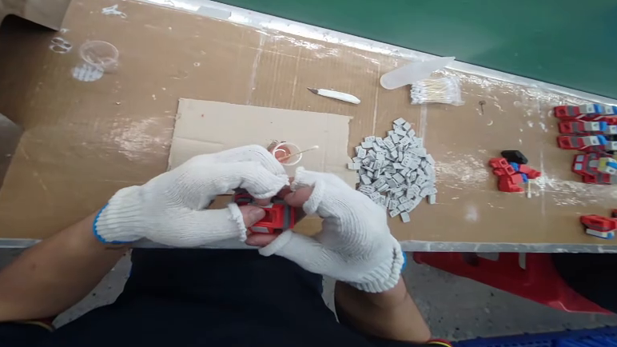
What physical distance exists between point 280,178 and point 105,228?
141mm

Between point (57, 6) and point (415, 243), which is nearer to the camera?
point (57, 6)

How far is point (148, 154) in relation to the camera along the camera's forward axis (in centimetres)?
27.1

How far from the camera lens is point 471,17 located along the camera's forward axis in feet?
1.600

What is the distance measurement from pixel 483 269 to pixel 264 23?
1.653 m

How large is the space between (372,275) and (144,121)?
303 mm

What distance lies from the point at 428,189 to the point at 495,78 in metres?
0.330

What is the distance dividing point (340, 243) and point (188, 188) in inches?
4.41

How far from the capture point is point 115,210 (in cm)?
17.8

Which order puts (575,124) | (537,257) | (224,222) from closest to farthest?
(224,222) < (575,124) < (537,257)

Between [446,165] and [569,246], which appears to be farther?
[569,246]

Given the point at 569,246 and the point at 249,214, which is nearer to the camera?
the point at 249,214

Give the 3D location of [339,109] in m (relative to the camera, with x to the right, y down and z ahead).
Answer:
(0.046, -0.127, 0.373)

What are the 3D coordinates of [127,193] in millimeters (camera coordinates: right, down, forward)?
(-146, 23, 187)

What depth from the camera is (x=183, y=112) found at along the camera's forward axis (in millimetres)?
276

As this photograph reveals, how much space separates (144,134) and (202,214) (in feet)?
0.599

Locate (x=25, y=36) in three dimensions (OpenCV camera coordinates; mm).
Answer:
(-314, -197, 191)

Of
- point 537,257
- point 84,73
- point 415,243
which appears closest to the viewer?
point 84,73

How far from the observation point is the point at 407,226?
0.449 metres

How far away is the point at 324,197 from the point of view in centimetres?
16.8

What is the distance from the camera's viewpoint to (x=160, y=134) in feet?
0.897

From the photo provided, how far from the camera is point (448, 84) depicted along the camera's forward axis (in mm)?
436

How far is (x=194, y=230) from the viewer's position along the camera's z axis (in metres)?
0.167
